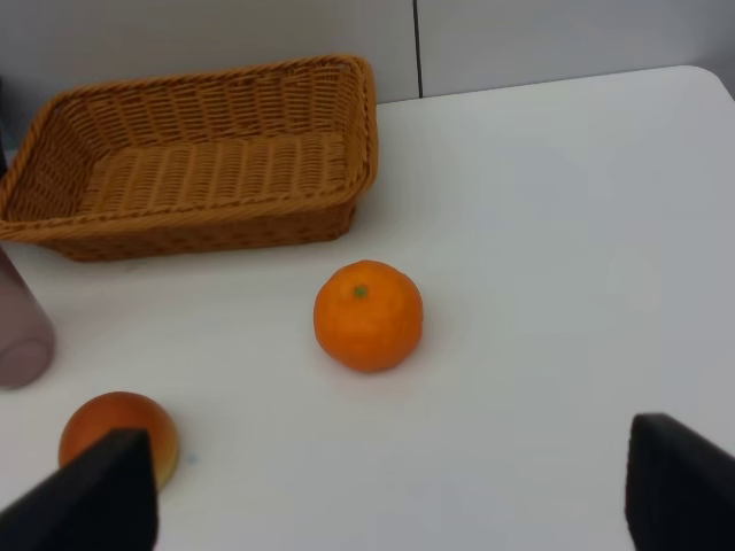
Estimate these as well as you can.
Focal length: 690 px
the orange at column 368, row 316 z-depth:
42.3 cm
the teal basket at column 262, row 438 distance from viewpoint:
Not found
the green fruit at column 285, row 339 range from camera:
Not in the image
